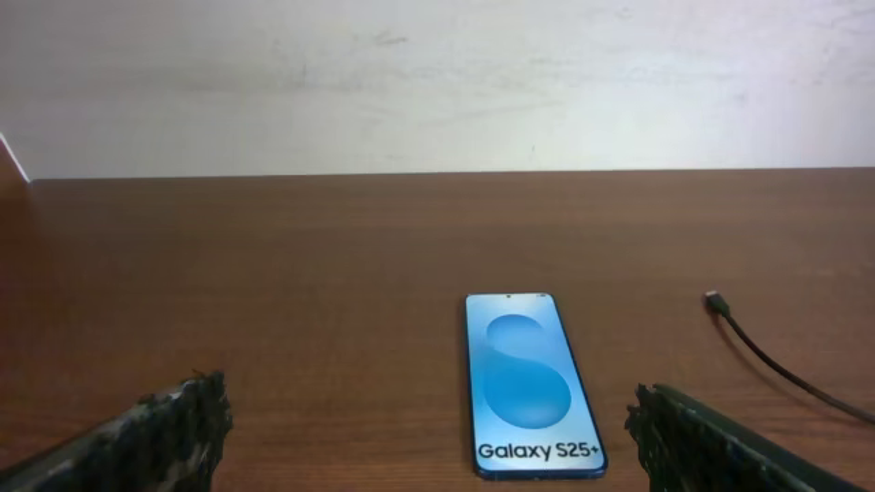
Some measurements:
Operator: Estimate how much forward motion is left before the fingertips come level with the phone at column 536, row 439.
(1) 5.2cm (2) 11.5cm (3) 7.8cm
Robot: 2
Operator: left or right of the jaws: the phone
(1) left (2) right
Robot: 2
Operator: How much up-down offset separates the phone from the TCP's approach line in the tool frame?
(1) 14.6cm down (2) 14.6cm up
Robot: 1
